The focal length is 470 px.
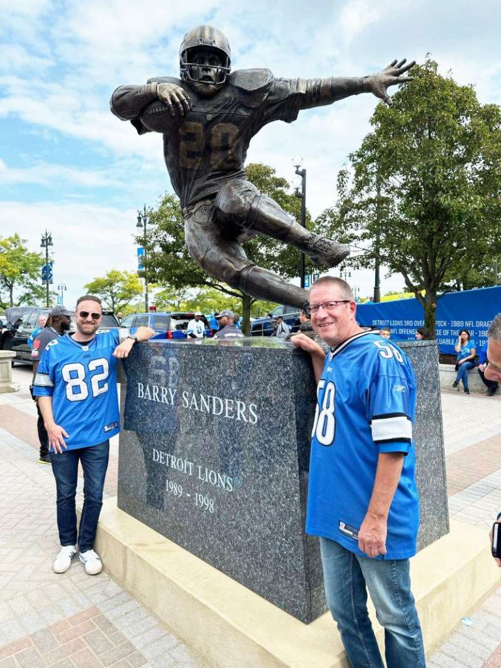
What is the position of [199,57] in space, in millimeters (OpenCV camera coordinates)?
(-354, -1910, 3248)

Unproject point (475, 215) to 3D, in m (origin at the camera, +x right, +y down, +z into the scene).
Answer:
(5.69, -3.00, 11.91)

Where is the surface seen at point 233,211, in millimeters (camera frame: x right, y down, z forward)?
(-119, -879, 3357)

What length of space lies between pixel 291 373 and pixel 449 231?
12.4m

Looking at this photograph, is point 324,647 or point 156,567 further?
point 156,567

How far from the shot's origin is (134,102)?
3158 millimetres

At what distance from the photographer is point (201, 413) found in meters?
2.82

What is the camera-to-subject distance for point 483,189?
1253 cm

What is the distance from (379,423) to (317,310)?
52 centimetres

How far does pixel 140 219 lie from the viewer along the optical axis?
28.7m

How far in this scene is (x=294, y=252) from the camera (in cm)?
1827

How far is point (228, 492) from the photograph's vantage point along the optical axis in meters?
2.68

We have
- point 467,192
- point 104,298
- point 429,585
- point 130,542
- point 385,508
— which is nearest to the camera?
point 385,508

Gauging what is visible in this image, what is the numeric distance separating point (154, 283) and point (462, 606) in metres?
19.9

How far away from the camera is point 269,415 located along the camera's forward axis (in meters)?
2.39

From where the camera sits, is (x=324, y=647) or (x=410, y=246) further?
(x=410, y=246)

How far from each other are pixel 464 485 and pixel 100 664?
13.4ft

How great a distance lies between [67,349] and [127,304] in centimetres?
4689

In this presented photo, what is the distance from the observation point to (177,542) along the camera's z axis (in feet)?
10.1

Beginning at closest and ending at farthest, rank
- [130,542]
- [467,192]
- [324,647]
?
[324,647] < [130,542] < [467,192]

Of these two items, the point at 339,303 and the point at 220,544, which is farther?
the point at 220,544

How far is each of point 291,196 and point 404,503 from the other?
19.0 metres

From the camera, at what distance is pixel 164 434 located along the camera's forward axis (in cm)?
313
